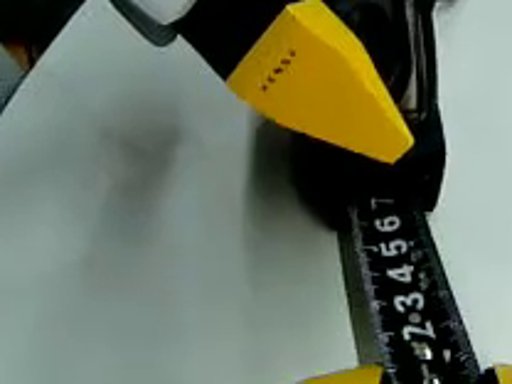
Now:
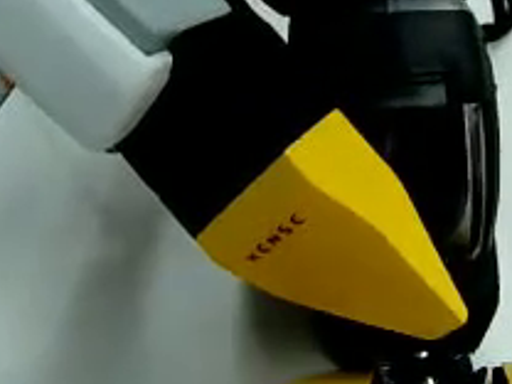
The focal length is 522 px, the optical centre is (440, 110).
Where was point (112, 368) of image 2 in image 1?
[140, 259]
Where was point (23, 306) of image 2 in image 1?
[58, 227]
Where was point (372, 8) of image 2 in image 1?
out of view
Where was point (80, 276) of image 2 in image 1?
[109, 198]
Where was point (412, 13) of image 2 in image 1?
out of view
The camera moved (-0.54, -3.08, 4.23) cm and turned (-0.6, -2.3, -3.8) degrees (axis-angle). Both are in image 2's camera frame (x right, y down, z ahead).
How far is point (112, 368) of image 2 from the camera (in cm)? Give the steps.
Same point in image 1: (140, 259)
Lens distortion: too large to triangulate
Estimated depth: about 11.4 cm
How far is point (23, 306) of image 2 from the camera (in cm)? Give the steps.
Same point in image 1: (58, 227)
Lens distortion: too large to triangulate
Estimated depth: about 12.2 cm
